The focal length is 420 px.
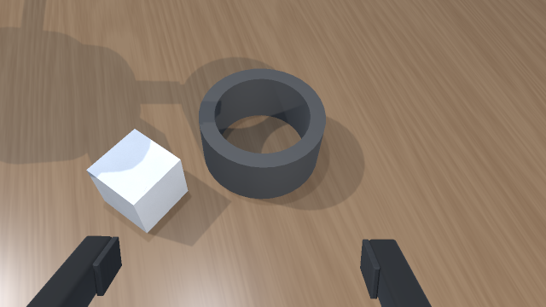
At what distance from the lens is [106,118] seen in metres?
0.385

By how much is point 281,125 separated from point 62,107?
7.98 inches

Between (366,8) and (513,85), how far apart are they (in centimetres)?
18.0

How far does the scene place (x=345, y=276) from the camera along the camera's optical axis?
313 mm

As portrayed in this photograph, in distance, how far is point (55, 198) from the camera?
0.338m

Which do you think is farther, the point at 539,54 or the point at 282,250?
the point at 539,54

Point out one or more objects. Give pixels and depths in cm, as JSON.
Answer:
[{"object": "cube", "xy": [139, 179], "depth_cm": 29.8}]

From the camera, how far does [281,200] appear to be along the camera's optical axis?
34.6 cm

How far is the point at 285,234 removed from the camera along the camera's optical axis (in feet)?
1.081

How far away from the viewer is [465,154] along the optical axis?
382mm

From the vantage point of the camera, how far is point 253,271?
1.024ft

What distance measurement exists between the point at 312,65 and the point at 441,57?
14.1cm

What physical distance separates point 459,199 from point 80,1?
1.459 feet

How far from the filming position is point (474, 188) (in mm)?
362

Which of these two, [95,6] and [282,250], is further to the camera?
[95,6]

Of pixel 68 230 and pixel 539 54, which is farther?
pixel 539 54

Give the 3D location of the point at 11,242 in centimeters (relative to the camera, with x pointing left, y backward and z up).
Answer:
(19.5, -31.5, -6.6)

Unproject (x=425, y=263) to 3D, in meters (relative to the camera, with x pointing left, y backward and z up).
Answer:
(-0.116, -0.322, -0.084)
